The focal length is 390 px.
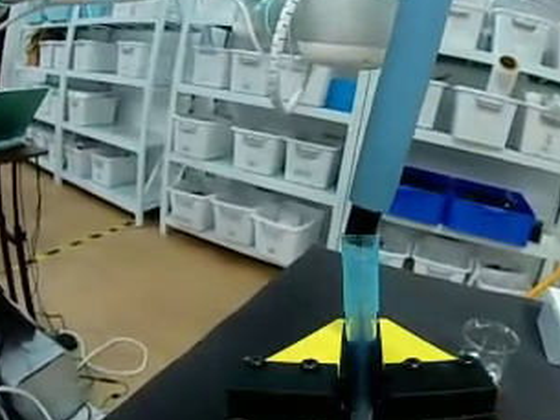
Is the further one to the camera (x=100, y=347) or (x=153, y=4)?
(x=153, y=4)

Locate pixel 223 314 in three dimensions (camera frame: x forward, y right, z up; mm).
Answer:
(1776, -281, -489)

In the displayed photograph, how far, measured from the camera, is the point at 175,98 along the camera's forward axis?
2.284 m

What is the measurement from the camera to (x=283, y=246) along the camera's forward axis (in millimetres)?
2082

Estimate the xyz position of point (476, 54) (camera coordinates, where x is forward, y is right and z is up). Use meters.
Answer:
(1.461, 0.852, 0.700)

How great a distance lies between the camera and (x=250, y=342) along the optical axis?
0.443 metres

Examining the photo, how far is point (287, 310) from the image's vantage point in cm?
52.3

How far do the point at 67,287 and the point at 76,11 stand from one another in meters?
2.288

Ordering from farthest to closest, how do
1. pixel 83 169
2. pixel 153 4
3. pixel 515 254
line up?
pixel 83 169, pixel 153 4, pixel 515 254

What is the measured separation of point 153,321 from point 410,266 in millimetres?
1280

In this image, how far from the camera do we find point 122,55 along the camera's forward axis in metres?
2.388

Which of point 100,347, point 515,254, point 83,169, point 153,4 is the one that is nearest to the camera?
point 100,347

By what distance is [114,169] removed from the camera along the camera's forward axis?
2.798 meters

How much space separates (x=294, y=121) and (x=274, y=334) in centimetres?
210.5

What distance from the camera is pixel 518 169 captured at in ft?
6.363

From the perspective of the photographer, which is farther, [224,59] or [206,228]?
[206,228]

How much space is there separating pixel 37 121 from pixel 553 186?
448.9 cm

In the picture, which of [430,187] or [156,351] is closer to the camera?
[156,351]

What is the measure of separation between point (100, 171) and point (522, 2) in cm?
315.4

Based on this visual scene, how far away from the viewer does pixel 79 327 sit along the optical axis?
148.7cm

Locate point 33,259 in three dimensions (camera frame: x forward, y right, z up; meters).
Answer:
(1.873, -1.423, -0.296)

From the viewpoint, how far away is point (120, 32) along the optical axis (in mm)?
2997

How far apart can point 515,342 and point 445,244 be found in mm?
1791
